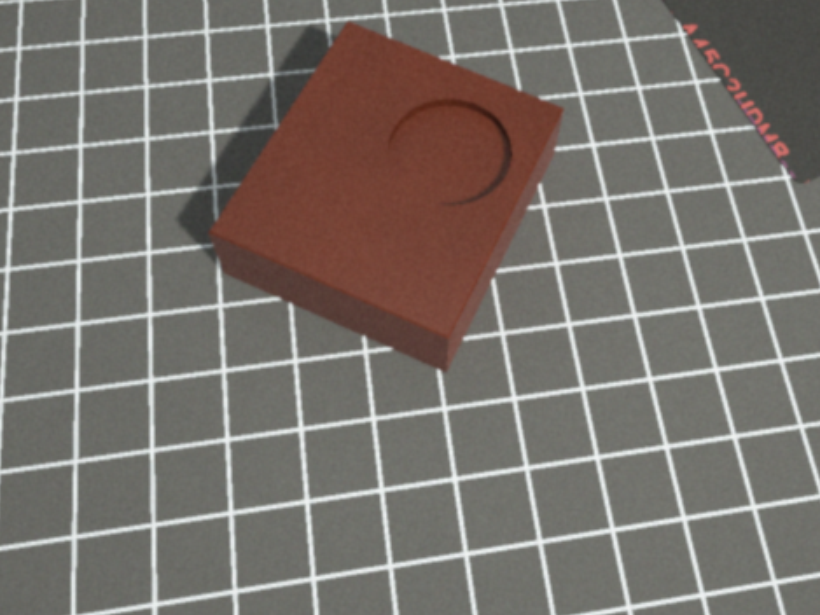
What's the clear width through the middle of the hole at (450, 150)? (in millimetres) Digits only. 31
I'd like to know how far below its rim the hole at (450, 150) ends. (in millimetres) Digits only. 3
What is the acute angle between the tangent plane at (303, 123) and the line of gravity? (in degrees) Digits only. 90
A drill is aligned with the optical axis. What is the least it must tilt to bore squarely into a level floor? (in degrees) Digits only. 23
